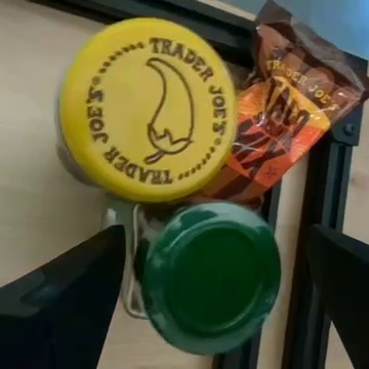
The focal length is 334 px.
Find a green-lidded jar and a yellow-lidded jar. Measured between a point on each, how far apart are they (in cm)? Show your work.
Green-lidded jar: pixel (211, 272), depth ≈ 9.8 cm
Yellow-lidded jar: pixel (146, 106), depth ≈ 8.9 cm
Gap in the image plane ≈ 5.0 cm
Depth gap = 9.8 - 8.9 = 0.9 cm
Total distance = √(gap in the image plane² + depth gap²) = √(5.0² + 0.9²) = 5.1 cm
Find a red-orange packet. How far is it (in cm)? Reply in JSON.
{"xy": [291, 98], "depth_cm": 18.7}
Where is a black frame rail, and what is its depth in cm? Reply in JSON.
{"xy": [324, 205], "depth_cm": 22.3}
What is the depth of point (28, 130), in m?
0.17
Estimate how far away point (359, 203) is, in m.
0.26
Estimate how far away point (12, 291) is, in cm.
6.4
